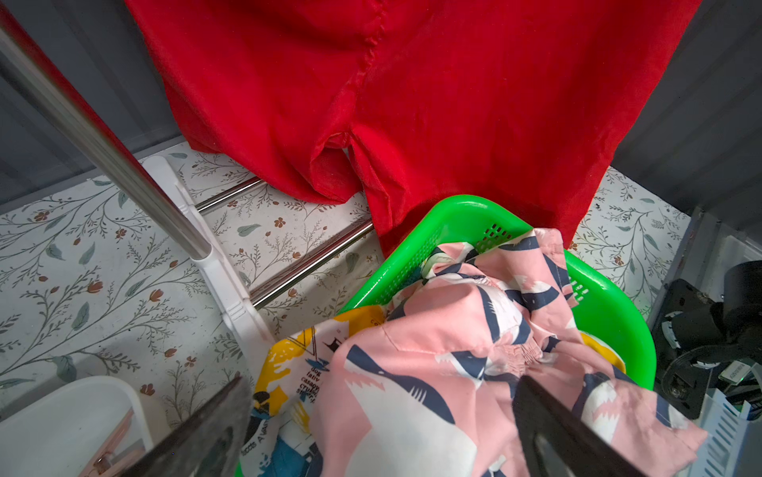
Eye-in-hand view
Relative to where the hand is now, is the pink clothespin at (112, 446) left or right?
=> left
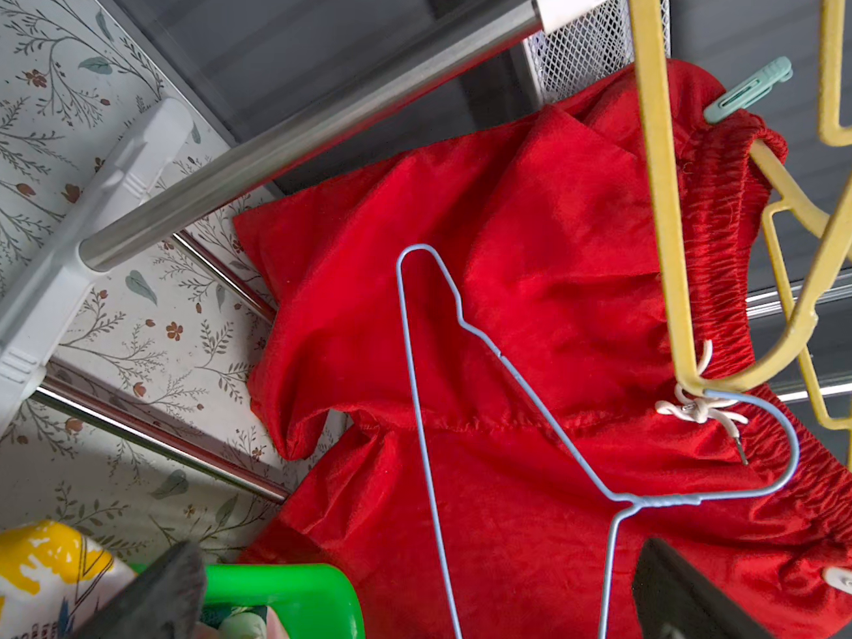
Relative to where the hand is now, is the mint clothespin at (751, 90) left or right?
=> right
